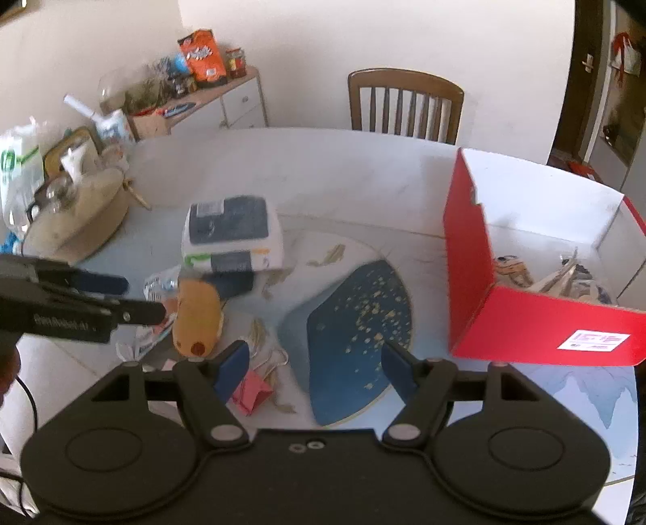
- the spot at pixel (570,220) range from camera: 30cm
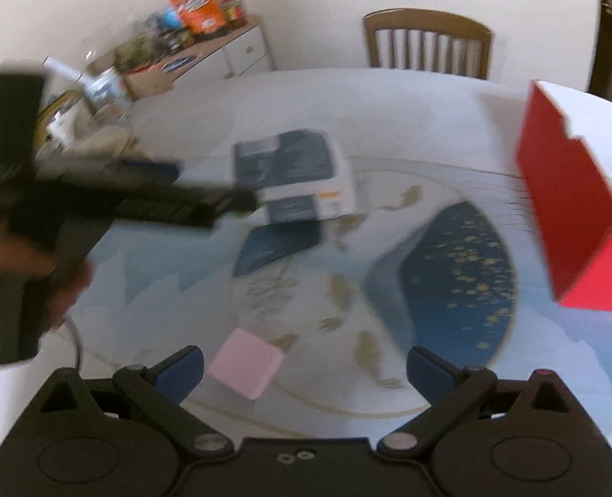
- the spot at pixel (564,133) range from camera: 19cm
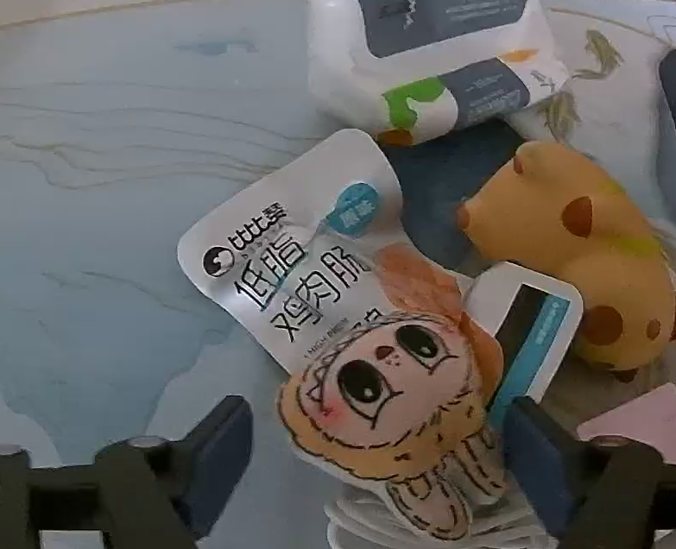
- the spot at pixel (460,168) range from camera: 24cm
